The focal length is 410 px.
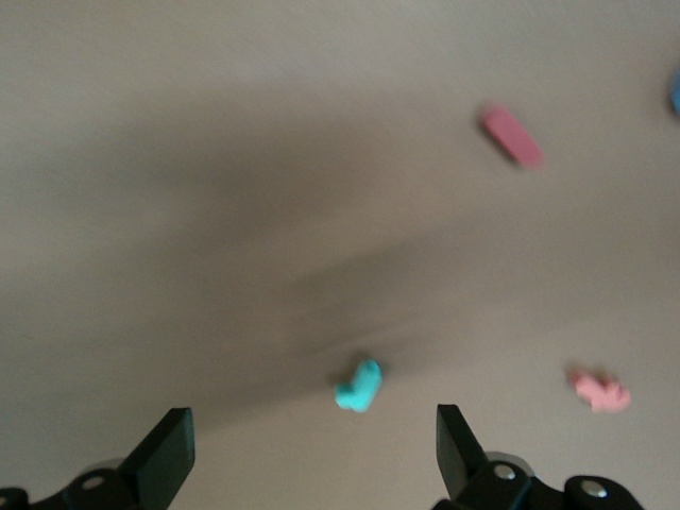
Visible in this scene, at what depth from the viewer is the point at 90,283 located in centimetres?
17.4

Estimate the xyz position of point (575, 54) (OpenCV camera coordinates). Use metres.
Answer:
(0.084, -0.075, 0.148)

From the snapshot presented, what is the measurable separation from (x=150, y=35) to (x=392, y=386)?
7.14 inches

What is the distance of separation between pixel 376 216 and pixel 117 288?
4.53 inches

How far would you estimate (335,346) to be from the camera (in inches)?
7.74

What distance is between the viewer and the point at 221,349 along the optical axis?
193mm

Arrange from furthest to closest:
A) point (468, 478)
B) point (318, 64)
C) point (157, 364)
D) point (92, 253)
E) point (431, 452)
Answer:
point (431, 452)
point (157, 364)
point (92, 253)
point (318, 64)
point (468, 478)

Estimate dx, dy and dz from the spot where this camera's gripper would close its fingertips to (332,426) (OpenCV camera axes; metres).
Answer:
(0.004, 0.027, 0.054)

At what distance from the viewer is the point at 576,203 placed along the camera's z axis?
0.173 m

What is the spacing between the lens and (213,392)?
0.204 metres

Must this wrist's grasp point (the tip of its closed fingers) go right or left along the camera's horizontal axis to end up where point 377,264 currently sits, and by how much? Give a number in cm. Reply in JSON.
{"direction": "right", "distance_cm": 2.5}

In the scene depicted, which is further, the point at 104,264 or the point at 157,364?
the point at 157,364

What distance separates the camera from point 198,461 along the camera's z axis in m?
0.223

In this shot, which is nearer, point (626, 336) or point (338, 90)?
point (338, 90)

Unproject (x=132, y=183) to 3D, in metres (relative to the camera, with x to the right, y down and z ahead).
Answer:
(-0.081, -0.029, 0.157)

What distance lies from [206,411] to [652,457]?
26.4 cm

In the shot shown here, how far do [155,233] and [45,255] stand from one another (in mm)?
47

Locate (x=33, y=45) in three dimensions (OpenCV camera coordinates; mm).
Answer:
(-103, -71, 136)

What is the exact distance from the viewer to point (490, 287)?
0.618ft

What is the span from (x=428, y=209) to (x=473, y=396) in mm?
109

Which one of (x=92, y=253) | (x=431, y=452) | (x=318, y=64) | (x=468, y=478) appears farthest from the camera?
(x=431, y=452)

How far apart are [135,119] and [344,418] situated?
0.169 meters

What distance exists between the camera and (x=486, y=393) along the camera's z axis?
0.710 feet

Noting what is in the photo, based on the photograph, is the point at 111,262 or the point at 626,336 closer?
the point at 111,262

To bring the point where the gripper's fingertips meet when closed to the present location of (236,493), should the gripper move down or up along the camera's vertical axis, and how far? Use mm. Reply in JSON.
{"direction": "down", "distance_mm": 73}

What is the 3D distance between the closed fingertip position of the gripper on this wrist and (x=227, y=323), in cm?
5.8

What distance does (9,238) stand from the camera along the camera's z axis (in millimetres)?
163
